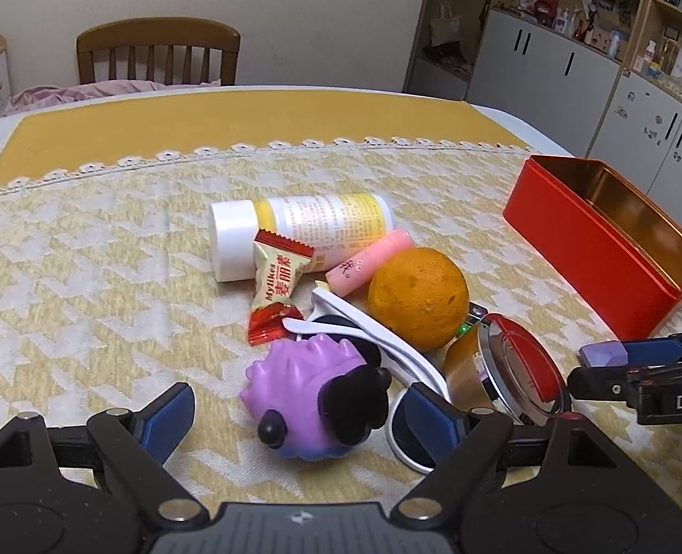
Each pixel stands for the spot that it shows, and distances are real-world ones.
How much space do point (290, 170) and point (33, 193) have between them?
0.223 m

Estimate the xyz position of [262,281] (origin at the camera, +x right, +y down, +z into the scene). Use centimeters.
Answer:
(-4.0, 0.2, 20.7)

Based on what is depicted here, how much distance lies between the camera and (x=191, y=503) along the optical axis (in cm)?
5.7

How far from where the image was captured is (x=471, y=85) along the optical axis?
8.214ft

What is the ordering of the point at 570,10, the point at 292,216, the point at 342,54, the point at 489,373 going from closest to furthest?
the point at 489,373, the point at 292,216, the point at 342,54, the point at 570,10

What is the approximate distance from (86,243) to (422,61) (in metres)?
3.208

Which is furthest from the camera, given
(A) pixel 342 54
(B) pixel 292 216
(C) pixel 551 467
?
(A) pixel 342 54

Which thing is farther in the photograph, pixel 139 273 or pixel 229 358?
pixel 139 273

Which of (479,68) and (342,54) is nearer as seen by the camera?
(342,54)

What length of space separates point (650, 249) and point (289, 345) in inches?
17.80

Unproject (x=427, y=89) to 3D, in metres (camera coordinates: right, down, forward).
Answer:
(0.690, -1.448, 2.898)

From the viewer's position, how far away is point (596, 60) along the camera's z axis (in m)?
1.660

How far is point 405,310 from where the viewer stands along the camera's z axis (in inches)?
7.63

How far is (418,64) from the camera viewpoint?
114.06 inches

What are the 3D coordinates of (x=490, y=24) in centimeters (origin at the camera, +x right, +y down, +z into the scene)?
(101.5, -164.7, 219.3)

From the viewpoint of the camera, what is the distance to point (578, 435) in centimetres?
8.1

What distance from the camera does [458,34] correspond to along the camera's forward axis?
8.875ft

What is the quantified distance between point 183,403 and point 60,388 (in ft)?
0.293

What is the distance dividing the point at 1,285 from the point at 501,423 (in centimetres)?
27.1

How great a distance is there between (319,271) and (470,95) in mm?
2765

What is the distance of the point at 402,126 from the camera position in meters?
0.483

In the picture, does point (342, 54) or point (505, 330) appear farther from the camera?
point (342, 54)

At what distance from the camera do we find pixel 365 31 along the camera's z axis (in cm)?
118.3
